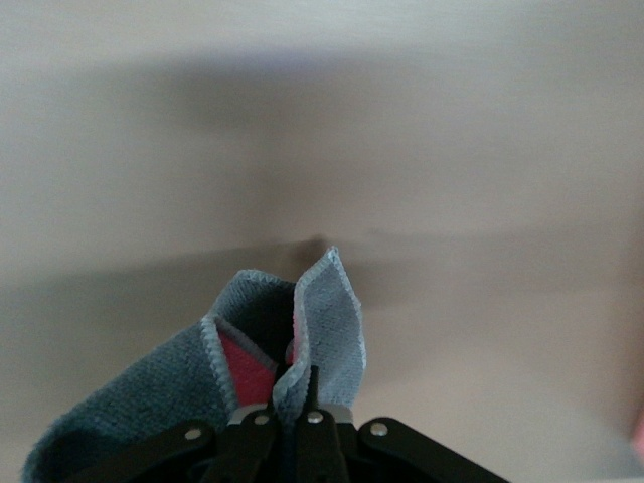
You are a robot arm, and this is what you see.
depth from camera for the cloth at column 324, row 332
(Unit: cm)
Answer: 16.2 centimetres.
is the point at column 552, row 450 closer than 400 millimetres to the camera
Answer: Yes.
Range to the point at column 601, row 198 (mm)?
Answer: 189 millimetres.
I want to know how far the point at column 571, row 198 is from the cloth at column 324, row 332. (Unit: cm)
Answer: 13.7 centimetres.
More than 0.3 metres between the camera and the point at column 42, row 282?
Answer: No.
